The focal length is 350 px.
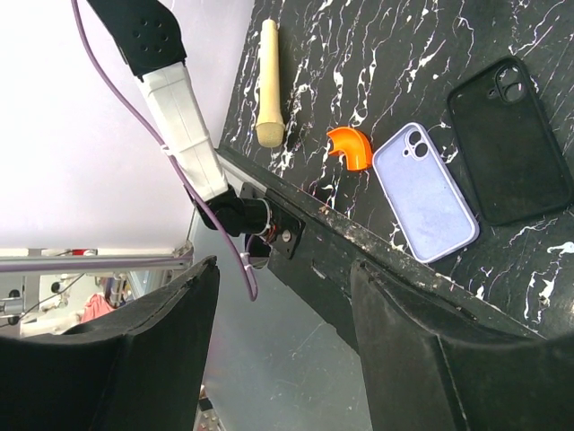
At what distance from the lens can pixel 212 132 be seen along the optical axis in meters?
0.841

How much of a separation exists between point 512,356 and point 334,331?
1.550 ft

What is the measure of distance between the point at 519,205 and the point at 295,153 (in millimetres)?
344

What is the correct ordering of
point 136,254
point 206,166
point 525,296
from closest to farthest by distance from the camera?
point 525,296 → point 206,166 → point 136,254

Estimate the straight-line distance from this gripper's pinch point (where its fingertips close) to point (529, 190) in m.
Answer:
0.279

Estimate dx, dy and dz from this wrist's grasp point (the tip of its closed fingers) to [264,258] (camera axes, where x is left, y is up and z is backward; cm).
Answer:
(4.1, -5.1, -48.9)

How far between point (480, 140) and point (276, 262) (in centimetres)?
36.9

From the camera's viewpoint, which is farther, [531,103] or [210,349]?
[210,349]

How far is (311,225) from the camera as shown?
21.53 inches

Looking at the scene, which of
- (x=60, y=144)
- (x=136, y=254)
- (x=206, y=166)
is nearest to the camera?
(x=206, y=166)

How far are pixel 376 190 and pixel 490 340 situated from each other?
0.399 meters

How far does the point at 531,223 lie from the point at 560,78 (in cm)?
12.6

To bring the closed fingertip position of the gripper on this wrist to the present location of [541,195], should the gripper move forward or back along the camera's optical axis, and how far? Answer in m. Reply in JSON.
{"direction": "forward", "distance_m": 0.158}

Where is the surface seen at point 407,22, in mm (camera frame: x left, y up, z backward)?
(-146, 238, -423)

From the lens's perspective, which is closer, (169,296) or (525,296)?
(169,296)

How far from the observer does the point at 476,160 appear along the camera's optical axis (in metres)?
0.352

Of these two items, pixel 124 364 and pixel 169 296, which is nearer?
pixel 124 364

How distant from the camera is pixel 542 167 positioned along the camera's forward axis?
0.307 m

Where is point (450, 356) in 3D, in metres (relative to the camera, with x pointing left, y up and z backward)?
(-0.027, -0.023, -0.058)

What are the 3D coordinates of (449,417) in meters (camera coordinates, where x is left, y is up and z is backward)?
(-0.030, -0.036, -0.064)

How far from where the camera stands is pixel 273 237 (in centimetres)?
60.5

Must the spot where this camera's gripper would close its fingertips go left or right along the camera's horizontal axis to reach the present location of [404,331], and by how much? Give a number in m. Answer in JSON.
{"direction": "right", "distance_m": 0.028}

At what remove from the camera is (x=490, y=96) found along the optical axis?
0.344 meters

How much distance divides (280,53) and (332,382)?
54.9 centimetres

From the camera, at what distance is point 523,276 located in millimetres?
315

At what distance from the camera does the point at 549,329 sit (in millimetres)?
298

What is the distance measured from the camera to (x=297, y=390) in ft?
1.809
